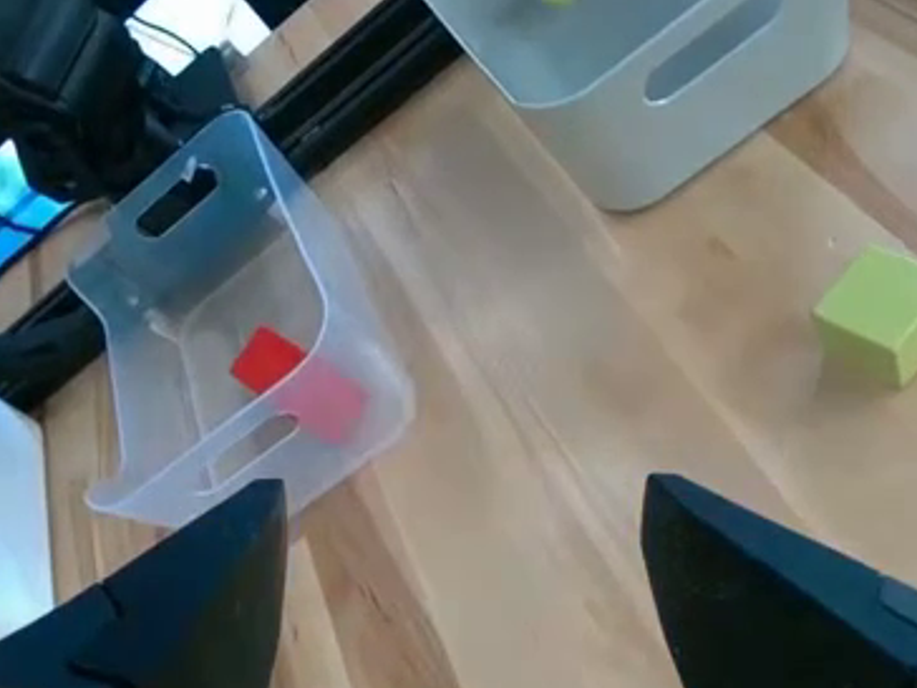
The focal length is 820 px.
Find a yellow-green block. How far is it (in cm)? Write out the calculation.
Location: (888, 313)
Opposite edges: (859, 369), (914, 261)
Apparent size = √((914 − 859)² + (369 − 261)²) = 121 px
Physical size ≈ 3.8 cm
Distance from the camera = focal length × physical size ÷ apparent size = 820 × 3.8 ÷ 121 = 25.8 cm
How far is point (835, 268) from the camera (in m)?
0.301
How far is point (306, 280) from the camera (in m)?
0.464
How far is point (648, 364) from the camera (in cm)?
32.4
